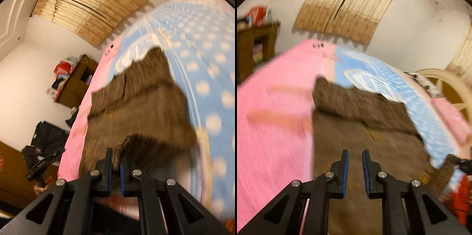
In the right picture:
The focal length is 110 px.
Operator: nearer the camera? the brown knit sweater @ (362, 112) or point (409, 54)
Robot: the brown knit sweater @ (362, 112)
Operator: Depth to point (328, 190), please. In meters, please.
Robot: about 0.061 m
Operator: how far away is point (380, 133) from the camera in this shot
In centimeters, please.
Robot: about 31.6 cm
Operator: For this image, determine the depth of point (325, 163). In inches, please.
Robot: about 7.8 in
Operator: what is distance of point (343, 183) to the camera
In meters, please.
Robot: about 0.069 m
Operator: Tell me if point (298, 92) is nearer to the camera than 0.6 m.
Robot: yes
